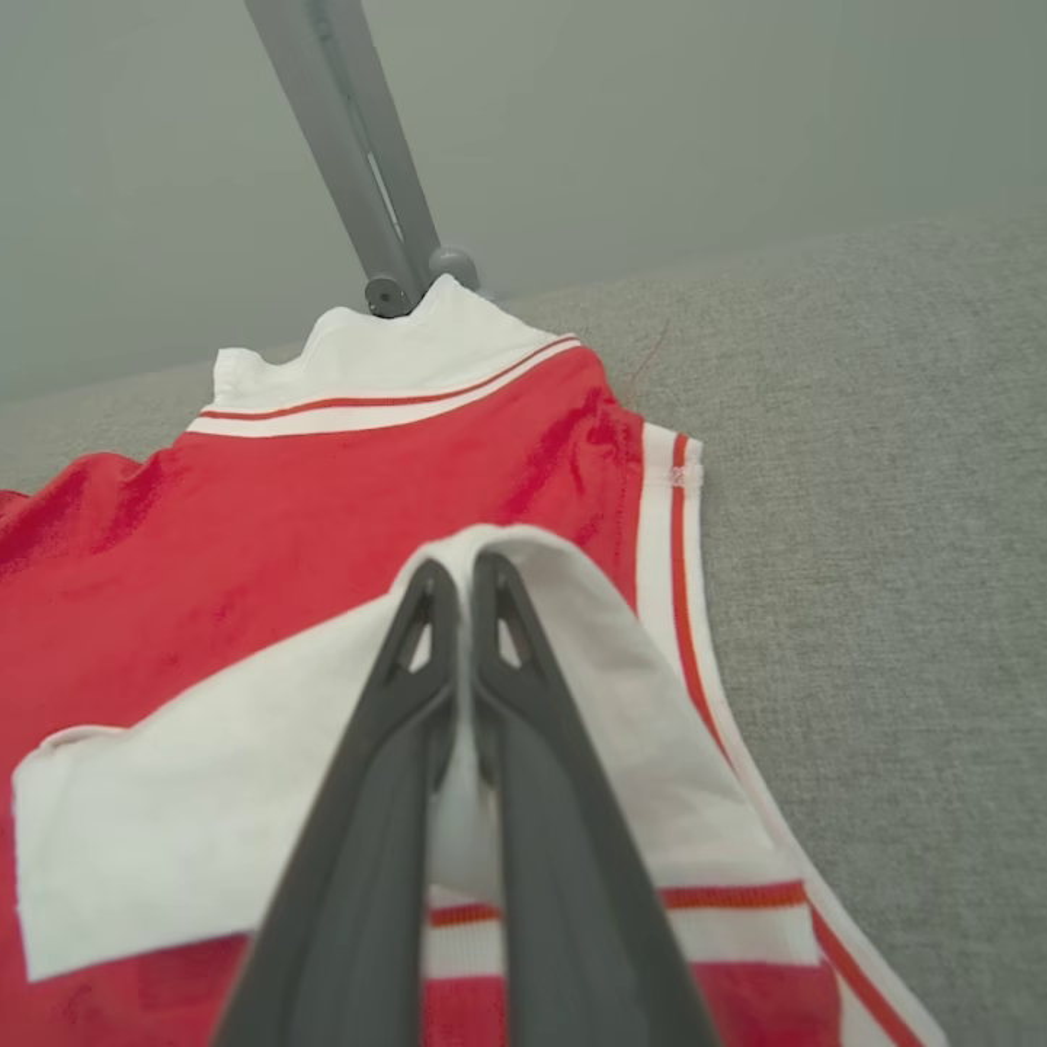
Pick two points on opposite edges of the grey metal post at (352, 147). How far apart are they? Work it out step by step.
True span: about 6.7 cm
Opposite edges: (315, 163), (402, 128)
Span in pixels = sqrt((402 - 315)^2 + (163 - 128)^2) = 94 px
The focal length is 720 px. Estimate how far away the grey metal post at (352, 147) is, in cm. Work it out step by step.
Depth = focal length * true span / span in pixels = 720 * 6.7 / 94 = 51.3 cm
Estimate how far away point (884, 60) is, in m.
0.44
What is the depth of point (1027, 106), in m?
0.45
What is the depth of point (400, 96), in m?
0.48
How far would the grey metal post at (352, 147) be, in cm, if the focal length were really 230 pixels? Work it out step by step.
Depth = focal length * true span / span in pixels = 230 * 6.7 / 94 = 16.4 cm
